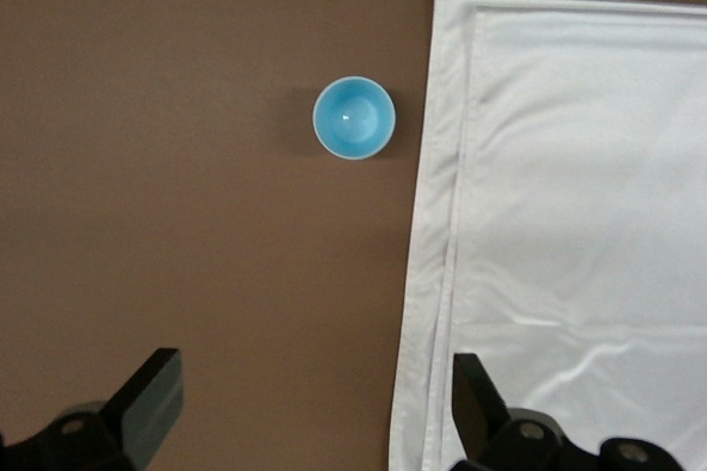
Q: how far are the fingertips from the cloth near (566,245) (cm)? 44.9 cm.
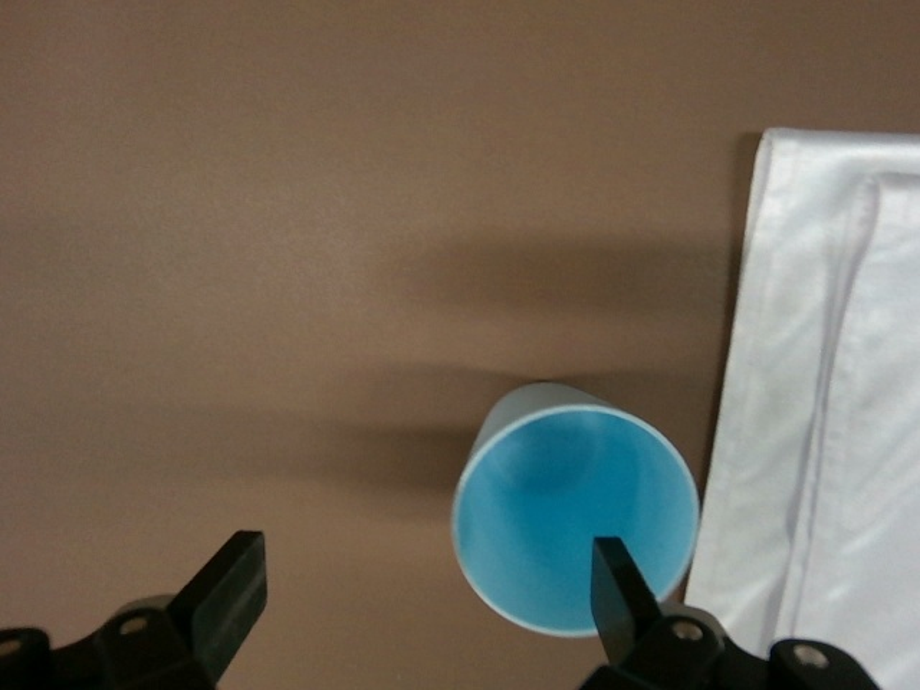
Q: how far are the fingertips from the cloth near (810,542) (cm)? 19.4 cm.
